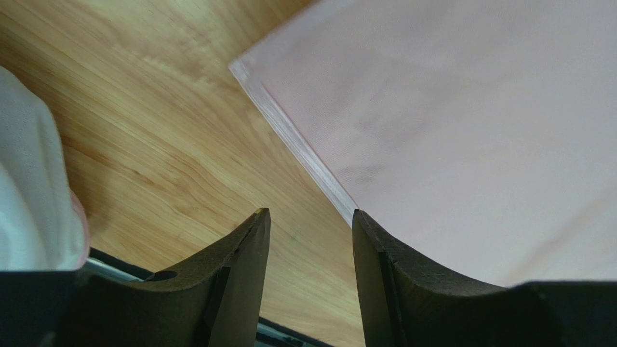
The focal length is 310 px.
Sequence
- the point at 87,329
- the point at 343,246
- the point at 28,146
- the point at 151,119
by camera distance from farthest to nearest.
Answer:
the point at 343,246
the point at 151,119
the point at 28,146
the point at 87,329

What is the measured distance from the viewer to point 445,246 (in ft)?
0.90

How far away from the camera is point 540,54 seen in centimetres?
16.9

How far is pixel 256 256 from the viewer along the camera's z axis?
0.11 m

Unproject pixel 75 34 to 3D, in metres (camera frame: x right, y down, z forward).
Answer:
(-0.108, -0.065, 0.141)

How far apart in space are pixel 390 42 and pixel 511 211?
0.600 feet

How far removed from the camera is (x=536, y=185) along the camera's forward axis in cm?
23.5

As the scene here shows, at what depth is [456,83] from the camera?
0.576 feet

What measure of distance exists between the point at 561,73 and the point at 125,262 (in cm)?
32.6

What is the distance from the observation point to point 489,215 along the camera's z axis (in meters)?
0.25

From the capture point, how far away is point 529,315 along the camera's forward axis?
3.4 centimetres

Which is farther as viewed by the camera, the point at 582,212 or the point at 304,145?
the point at 582,212

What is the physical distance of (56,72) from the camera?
150 mm

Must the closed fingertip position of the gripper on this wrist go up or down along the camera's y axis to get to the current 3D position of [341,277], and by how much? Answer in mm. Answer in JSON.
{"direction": "down", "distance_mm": 74}

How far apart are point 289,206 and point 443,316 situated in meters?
0.18

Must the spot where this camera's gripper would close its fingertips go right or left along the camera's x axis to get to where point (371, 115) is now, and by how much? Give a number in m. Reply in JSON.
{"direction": "right", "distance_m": 0.035}

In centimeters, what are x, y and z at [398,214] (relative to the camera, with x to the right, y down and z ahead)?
(6.6, 2.9, 24.1)

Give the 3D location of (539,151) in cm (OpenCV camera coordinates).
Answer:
(15.7, -1.8, 21.4)

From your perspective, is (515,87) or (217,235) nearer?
(515,87)

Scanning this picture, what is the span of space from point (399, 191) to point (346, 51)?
4.34 inches

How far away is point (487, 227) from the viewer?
26.3cm

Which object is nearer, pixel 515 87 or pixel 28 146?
pixel 28 146

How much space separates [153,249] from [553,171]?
306 millimetres

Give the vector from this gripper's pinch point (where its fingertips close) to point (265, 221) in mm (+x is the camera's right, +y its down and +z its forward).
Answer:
(-19, 0, -20)

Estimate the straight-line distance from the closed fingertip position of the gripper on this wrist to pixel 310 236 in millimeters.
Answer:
103

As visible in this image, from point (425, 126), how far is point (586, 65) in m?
0.09

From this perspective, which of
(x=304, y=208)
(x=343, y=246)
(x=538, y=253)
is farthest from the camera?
(x=538, y=253)
